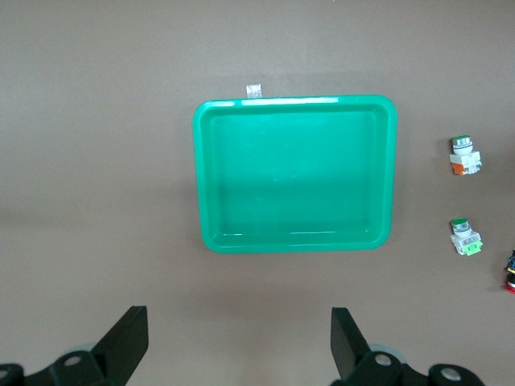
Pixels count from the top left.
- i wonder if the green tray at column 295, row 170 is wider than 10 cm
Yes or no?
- yes
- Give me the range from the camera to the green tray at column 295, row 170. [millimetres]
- ~547 mm
